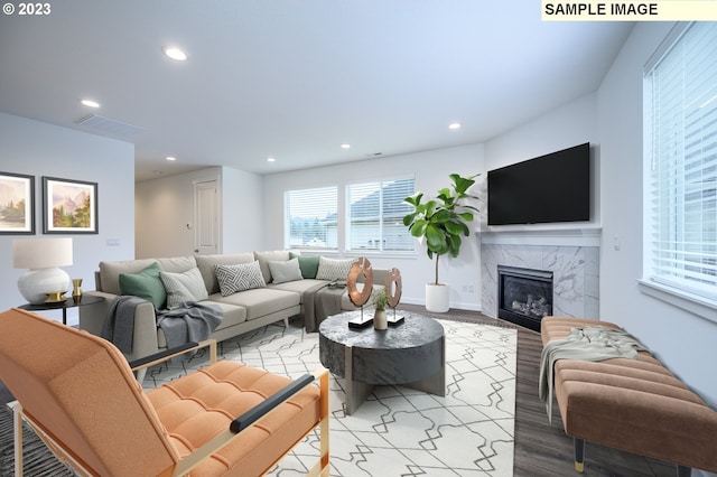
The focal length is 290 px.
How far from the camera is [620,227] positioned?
2.38 metres

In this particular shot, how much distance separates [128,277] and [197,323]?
0.72 metres

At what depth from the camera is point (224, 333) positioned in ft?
8.81

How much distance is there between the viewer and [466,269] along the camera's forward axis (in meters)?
4.64

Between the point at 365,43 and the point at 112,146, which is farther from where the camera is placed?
the point at 112,146

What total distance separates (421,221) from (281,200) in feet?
11.4

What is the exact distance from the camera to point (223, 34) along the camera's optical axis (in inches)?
79.8

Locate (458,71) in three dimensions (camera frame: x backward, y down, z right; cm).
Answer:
(-252, -143, 86)

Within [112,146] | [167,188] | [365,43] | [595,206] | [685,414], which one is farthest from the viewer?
[167,188]

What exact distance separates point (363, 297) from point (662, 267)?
6.41 feet

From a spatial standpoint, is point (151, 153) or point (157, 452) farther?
point (151, 153)

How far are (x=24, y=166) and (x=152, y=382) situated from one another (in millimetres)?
3372

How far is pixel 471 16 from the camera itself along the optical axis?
6.18 feet

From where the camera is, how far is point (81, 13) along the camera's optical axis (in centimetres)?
183

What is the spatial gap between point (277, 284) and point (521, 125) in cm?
383

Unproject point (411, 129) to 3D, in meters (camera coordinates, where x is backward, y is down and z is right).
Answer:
(-3.93, -1.46, 0.71)

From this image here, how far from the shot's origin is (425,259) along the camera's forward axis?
5.01 metres

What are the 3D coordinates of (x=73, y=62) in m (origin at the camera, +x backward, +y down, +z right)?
(-2.34, -1.40, -2.27)

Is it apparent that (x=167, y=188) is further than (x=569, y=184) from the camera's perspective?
Yes

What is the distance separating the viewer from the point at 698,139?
61.6 inches

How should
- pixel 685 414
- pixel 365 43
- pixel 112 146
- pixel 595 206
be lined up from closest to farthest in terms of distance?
pixel 685 414, pixel 365 43, pixel 595 206, pixel 112 146

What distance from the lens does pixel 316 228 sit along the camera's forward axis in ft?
20.4

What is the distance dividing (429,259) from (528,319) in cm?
167
